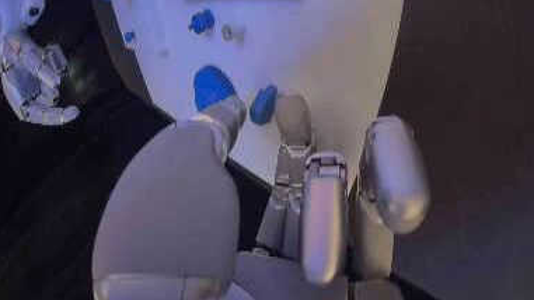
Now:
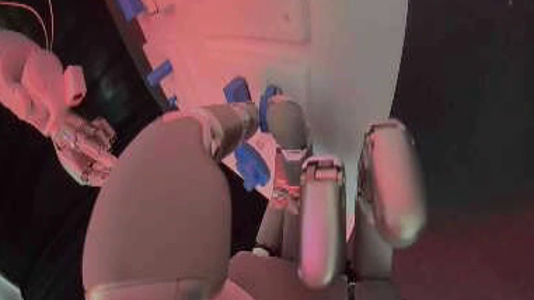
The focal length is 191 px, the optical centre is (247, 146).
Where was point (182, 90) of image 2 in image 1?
[140, 17]
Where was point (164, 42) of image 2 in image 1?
out of view
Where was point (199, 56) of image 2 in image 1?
out of view
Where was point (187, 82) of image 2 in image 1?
out of view
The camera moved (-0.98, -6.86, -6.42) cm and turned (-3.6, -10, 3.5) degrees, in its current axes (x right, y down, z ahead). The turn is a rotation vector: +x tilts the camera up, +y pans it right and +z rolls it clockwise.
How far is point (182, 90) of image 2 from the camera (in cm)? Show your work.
Same point in image 1: (140, 17)
Lens distortion: too large to triangulate
Estimated depth: about 27.7 cm
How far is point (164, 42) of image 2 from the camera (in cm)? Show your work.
Same point in image 1: out of view, so can't triangulate
Estimated depth: about 23.9 cm
